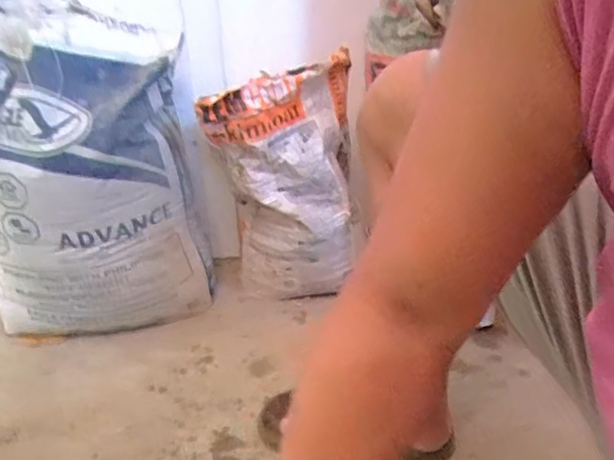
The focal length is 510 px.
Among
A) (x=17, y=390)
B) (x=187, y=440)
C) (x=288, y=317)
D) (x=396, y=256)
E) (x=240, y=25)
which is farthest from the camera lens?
(x=240, y=25)

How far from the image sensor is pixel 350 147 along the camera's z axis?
939mm

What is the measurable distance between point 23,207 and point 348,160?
539 millimetres

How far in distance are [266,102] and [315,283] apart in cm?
35.0

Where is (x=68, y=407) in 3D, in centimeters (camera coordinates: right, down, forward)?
(-36.6, 27.2, 78.2)

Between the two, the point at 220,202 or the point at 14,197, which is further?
the point at 220,202

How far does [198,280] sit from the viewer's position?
92.1 centimetres

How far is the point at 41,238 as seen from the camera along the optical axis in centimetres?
76.8

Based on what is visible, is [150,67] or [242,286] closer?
[150,67]

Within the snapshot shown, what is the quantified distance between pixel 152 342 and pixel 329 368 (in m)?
0.634

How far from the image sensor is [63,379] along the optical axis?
0.829 meters

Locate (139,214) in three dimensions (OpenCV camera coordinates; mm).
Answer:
(-266, -24, 811)

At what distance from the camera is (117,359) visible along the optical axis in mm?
863

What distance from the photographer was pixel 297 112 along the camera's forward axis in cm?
82.7

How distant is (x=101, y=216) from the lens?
0.771 meters

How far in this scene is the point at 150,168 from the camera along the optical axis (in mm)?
796

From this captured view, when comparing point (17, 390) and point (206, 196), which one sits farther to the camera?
point (206, 196)

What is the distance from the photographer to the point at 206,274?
946 millimetres

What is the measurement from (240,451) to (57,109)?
0.544 meters

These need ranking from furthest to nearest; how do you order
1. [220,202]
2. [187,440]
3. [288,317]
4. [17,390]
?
[220,202]
[288,317]
[17,390]
[187,440]

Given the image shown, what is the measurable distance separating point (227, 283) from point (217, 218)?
14.8 centimetres

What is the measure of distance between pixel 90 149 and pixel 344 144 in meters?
0.424

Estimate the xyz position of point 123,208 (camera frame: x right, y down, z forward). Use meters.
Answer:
(-0.280, -0.033, 0.785)
